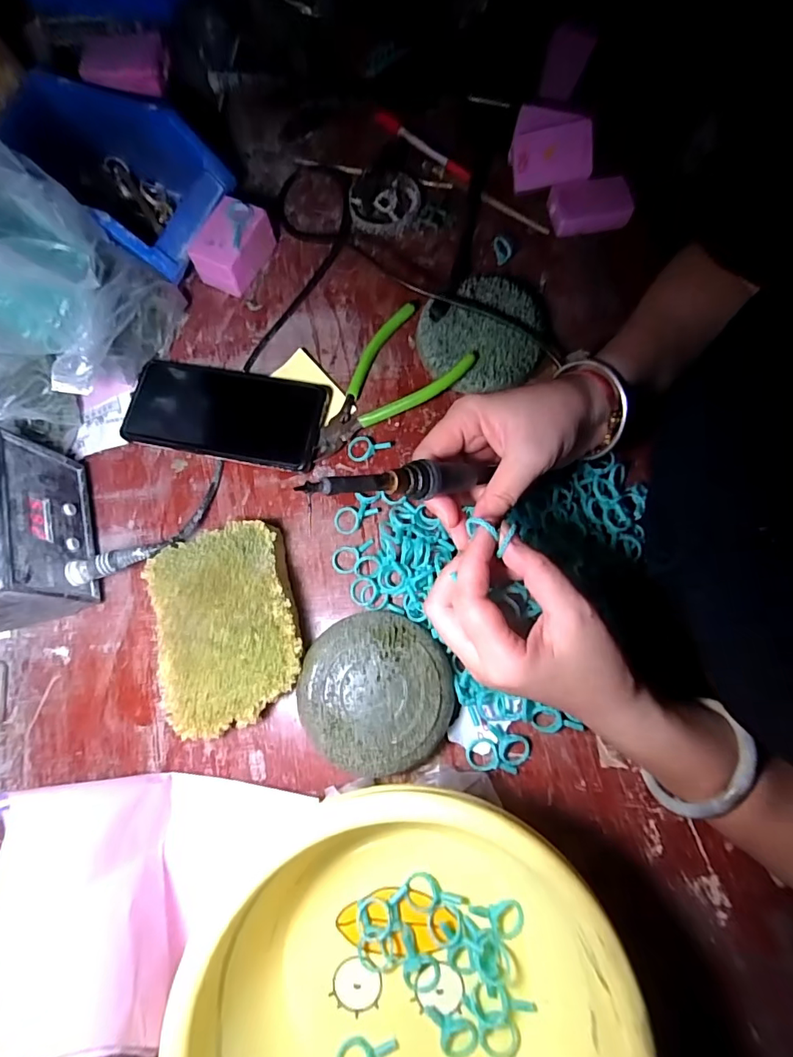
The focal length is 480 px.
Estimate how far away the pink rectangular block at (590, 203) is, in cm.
44.4
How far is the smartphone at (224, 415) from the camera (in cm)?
40.5
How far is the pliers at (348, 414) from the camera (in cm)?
39.9
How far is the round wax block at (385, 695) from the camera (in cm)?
33.5
